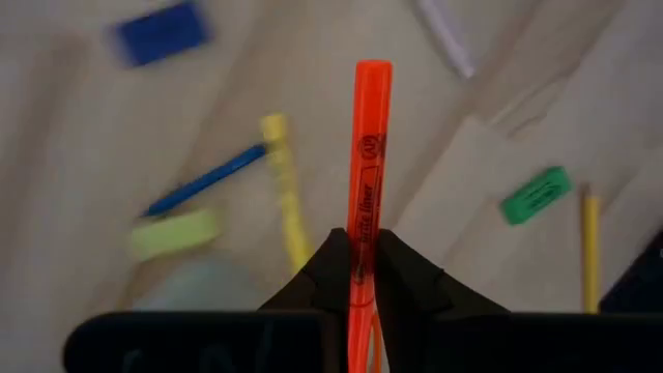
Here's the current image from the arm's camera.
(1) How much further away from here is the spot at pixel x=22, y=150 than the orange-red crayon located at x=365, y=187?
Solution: 4.0 inches
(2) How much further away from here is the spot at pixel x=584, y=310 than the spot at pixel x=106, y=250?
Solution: 2.7 inches
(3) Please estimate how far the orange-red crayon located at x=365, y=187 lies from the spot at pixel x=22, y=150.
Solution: 8.3 inches
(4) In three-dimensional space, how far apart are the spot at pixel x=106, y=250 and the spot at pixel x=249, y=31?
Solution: 6.4 inches
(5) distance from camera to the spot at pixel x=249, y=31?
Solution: 7.2 inches
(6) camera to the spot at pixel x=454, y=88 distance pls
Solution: 8.2 inches
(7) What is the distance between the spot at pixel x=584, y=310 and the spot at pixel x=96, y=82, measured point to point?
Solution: 15.4 inches
